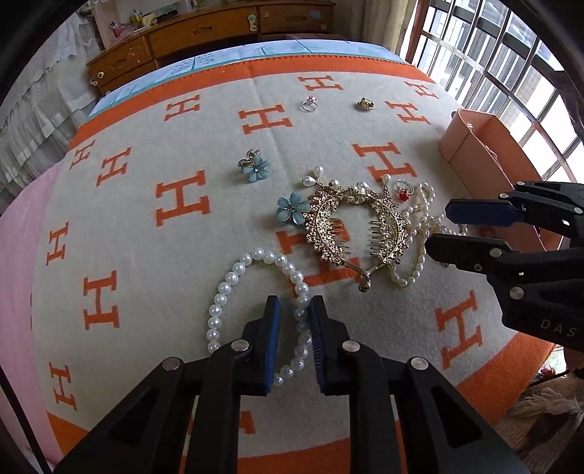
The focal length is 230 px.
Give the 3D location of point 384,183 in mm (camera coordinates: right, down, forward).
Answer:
(74, -50, 163)

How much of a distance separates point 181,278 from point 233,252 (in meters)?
0.04

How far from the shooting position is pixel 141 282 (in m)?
0.13

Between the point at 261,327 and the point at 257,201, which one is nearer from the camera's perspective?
the point at 261,327

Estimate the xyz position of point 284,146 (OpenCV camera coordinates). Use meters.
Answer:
(-0.006, -0.087, 0.178)

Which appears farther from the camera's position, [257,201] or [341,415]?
[257,201]

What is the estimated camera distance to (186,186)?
16.3 cm

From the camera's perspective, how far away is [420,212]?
0.15 m

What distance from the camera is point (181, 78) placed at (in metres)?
0.25

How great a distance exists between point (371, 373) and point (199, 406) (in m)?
0.05

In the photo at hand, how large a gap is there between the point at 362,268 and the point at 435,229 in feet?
0.23

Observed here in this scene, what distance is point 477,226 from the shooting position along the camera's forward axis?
15.2cm

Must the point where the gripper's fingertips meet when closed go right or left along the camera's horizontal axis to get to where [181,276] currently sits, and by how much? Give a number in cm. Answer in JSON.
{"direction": "left", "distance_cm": 7.2}

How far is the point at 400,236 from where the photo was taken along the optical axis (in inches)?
5.54

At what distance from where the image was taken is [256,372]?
68mm

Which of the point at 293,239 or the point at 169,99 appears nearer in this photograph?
the point at 293,239

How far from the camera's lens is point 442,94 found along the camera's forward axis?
0.25m

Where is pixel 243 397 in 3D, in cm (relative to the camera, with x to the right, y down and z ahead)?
(-2.8, 8.8, 10.8)

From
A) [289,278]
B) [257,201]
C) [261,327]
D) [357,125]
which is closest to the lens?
[261,327]

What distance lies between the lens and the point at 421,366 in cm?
6.2

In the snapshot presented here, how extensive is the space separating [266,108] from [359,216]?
152 millimetres

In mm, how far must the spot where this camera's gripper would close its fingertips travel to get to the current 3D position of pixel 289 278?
16

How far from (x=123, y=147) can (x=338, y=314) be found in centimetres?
28.2

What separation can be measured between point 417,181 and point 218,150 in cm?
17.6

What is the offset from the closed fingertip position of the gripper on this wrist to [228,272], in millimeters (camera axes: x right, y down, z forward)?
(-39, -19, 6)

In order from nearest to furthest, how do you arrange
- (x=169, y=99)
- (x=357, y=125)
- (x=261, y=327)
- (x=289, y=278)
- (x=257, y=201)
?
(x=261, y=327) → (x=289, y=278) → (x=257, y=201) → (x=357, y=125) → (x=169, y=99)

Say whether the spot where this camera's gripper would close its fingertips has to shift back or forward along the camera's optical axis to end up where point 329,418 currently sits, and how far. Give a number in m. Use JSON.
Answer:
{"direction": "back", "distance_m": 0.028}
